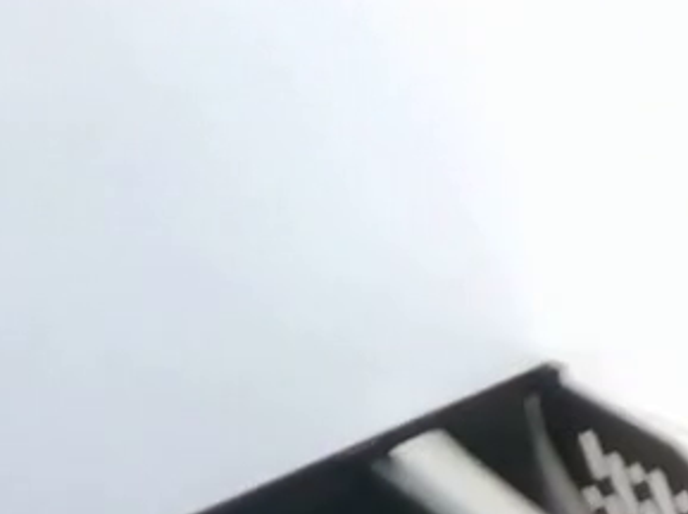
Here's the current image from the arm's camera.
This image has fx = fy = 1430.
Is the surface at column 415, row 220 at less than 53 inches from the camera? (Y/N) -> Y
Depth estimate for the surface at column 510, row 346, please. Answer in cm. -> 58.4 centimetres
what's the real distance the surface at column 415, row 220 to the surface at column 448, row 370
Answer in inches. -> 2.6 inches
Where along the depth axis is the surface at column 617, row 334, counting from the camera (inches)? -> 24.0 inches
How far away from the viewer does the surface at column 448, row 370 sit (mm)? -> 573 millimetres
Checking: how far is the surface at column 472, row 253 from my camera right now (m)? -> 0.564 metres
